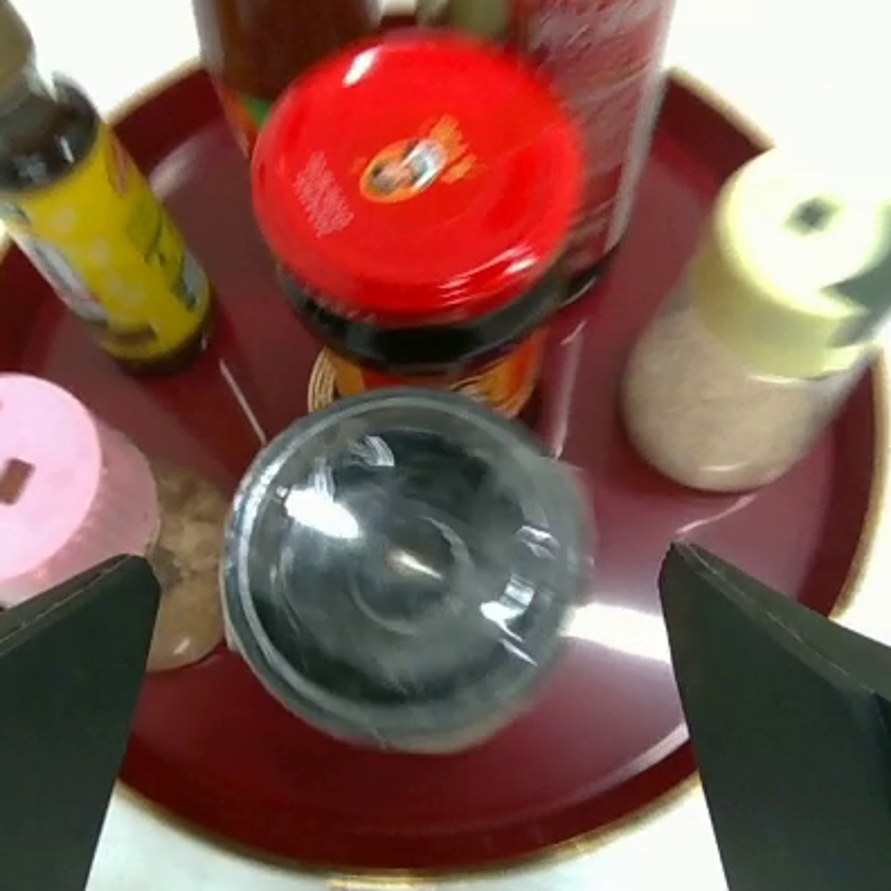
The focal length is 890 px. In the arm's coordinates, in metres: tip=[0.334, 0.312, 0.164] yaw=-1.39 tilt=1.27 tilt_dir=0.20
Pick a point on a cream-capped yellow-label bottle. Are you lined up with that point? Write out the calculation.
Cream-capped yellow-label bottle: at (52, 156)
Where the gripper would land, going straight down: (408, 576)
Gap right in the image ≈ -0.091 m
Gap up in the image ≈ 0.113 m
Image right, in the arm's axes = (cos(yaw), sin(yaw)) = (cos(-1.39), sin(-1.39)) = (0.180, -0.984)
Image up, in the arm's axes = (-sin(yaw), cos(yaw)) = (0.984, 0.180)
Move = gap right · image right + gap up · image up = -0.091 · (0.180, -0.984) + 0.113 · (0.984, 0.180) = (0.095, 0.110) m
Goal = tip + move = (0.334, 0.312) + (0.095, 0.110) = (0.429, 0.422) m
Length of the move = √(0.095² + 0.110²) = 0.145 m
Lined up (within 0.02 m)? 0.145 ≥ 0.02, so no
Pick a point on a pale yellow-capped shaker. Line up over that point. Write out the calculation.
Pale yellow-capped shaker: at (793, 268)
Where the gripper would land, going straight down: (408, 576)
Gap right in the image ≈ 0.084 m
Gap up in the image ≈ 0.073 m
Image right, in the arm's axes = (cos(yaw), sin(yaw)) = (cos(-1.39), sin(-1.39)) = (0.180, -0.984)
Image up, in the arm's axes = (-sin(yaw), cos(yaw)) = (0.984, 0.180)
Move = gap right · image right + gap up · image up = 0.084 · (0.180, -0.984) + 0.073 · (0.984, 0.180) = (0.087, -0.070) m
Goal = tip + move = (0.334, 0.312) + (0.087, -0.070) = (0.421, 0.242) m
Length of the move = √(0.087² + (-0.070)²) = 0.112 m
Lined up already (within 0.02 m)? 0.112 ≥ 0.02, so no
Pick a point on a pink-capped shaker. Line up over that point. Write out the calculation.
Pink-capped shaker: at (16, 482)
Where the gripper would land, going straight down: (408, 576)
Gap right in the image ≈ -0.086 m
Gap up in the image ≈ 0.028 m
Image right, in the arm's axes = (cos(yaw), sin(yaw)) = (cos(-1.39), sin(-1.39)) = (0.180, -0.984)
Image up, in the arm's axes = (-sin(yaw), cos(yaw)) = (0.984, 0.180)
Move = gap right · image right + gap up · image up = -0.086 · (0.180, -0.984) + 0.028 · (0.984, 0.180) = (0.012, 0.090) m
Goal = tip + move = (0.334, 0.312) + (0.012, 0.090) = (0.346, 0.402) m
Length of the move = √(0.012² + 0.090²) = 0.091 m
Lined up already (within 0.02 m)? 0.091 ≥ 0.02, so no
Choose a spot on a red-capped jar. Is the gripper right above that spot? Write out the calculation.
Red-capped jar: at (415, 167)
Where the gripper would land, going straight down: (408, 576)
Gap right in the image ≈ 0.002 m
Gap up in the image ≈ 0.078 m
Image right, in the arm's axes = (cos(yaw), sin(yaw)) = (cos(-1.39), sin(-1.39)) = (0.180, -0.984)
Image up, in the arm's axes = (-sin(yaw), cos(yaw)) = (0.984, 0.180)
Move = gap right · image right + gap up · image up = 0.002 · (0.180, -0.984) + 0.078 · (0.984, 0.180) = (0.077, 0.012) m
Goal = tip + move = (0.334, 0.312) + (0.077, 0.012) = (0.411, 0.324) m
Length of the move = √(0.077² + 0.012²) = 0.078 m
Lined up (within 0.02 m)? 0.078 ≥ 0.02, so no
